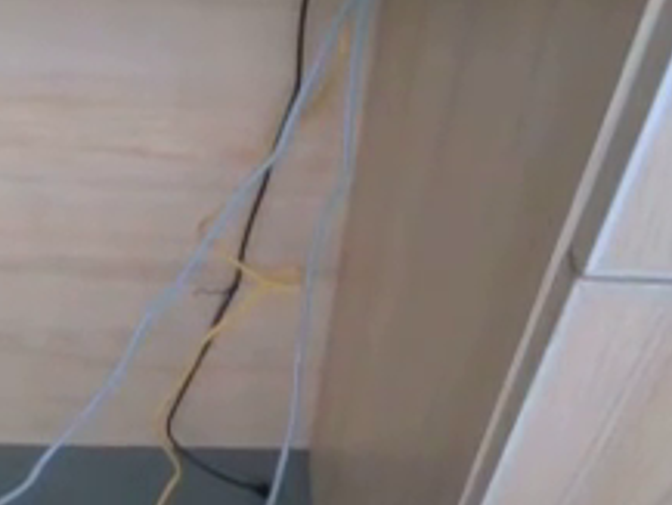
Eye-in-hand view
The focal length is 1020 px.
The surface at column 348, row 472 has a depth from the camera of 0.917 meters.
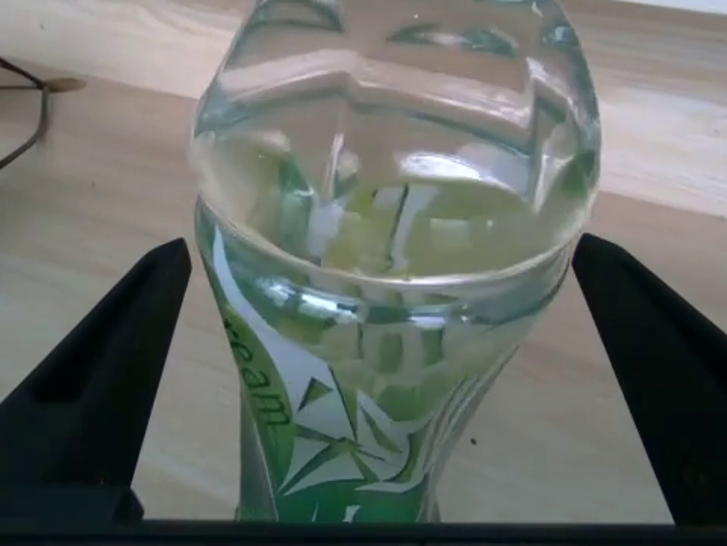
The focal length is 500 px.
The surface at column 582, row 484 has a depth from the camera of 0.224 meters.
